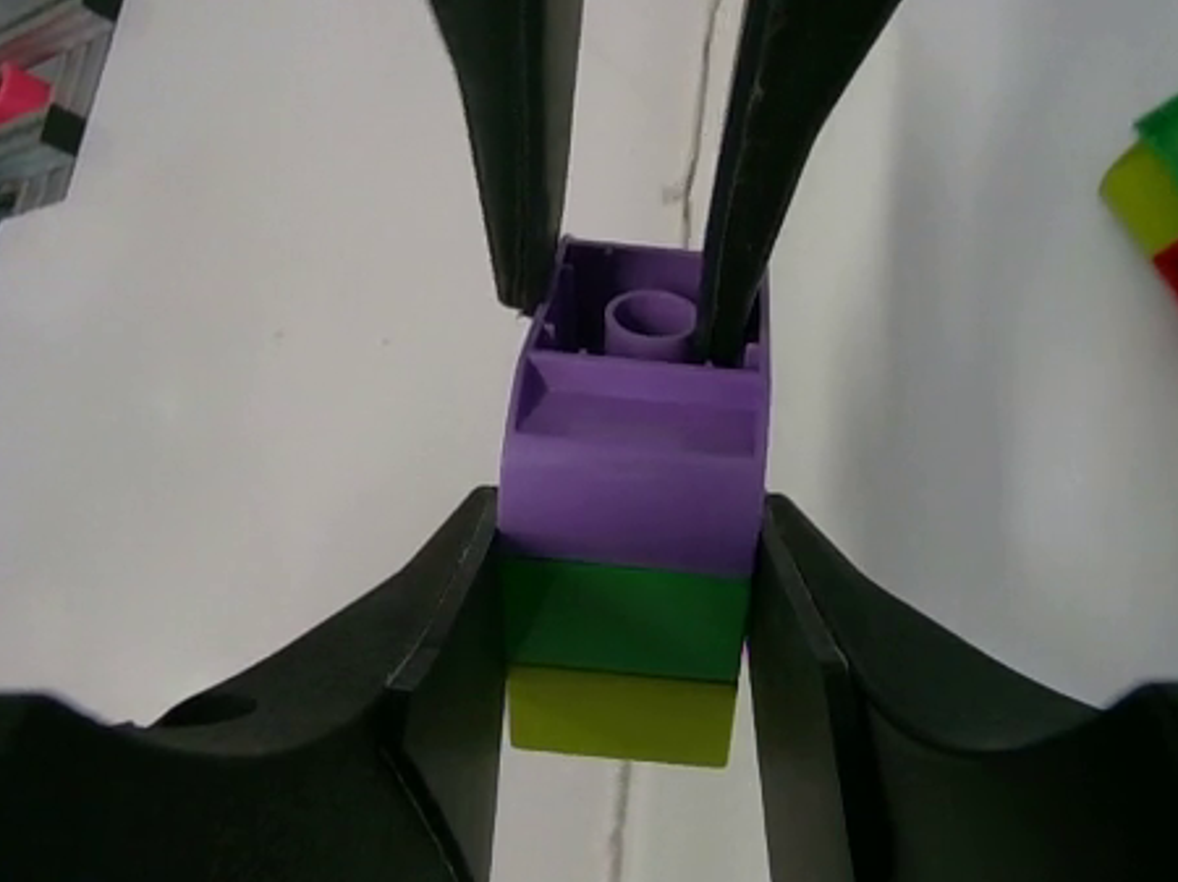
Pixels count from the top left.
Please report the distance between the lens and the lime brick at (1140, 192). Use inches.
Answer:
The camera is 11.1 in from the lime brick at (1140, 192).
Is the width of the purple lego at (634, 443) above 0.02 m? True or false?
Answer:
True.
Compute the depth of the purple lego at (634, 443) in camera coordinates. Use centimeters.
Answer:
The camera is 12.2 cm from the purple lego at (634, 443).
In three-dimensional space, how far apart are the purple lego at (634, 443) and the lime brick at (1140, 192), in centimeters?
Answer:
I get 21.8 cm.
